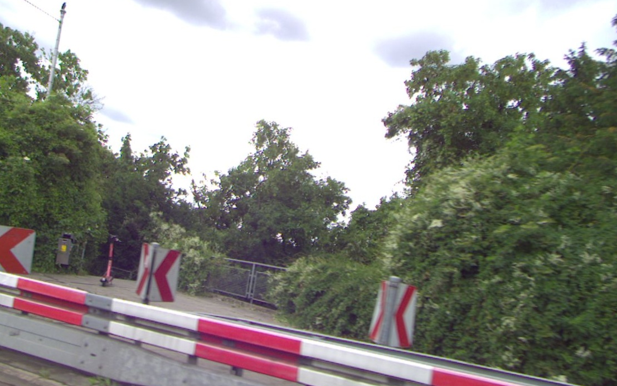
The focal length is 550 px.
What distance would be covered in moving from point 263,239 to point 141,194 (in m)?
8.44

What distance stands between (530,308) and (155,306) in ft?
18.3

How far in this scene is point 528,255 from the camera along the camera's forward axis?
27.7 ft

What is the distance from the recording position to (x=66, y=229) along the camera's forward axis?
49.7ft

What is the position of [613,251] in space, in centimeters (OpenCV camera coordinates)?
(409, 80, 816)

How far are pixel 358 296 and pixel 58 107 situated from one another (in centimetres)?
1109

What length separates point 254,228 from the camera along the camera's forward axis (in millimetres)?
24430

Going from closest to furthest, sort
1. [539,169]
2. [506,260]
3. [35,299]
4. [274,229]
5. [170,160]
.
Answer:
[35,299] < [506,260] < [539,169] < [170,160] < [274,229]

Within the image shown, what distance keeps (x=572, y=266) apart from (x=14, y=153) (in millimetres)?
13096

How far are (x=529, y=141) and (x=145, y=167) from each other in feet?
50.7

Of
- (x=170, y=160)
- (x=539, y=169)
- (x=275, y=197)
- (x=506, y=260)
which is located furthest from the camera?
(x=275, y=197)

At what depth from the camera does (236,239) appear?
24030mm

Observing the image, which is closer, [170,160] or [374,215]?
[170,160]

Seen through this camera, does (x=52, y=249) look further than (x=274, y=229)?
No

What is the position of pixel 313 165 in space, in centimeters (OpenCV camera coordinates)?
(15, -127, 2805)

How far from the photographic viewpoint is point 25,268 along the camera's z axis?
224 inches

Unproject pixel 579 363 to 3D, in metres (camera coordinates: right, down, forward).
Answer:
(3.57, 2.21, 7.79)

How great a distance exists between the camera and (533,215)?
337 inches

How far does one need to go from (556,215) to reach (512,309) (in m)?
2.21

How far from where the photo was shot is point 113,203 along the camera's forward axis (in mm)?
20048

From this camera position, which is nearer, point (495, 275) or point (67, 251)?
point (495, 275)

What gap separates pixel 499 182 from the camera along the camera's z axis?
916 centimetres

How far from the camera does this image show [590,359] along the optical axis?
783cm
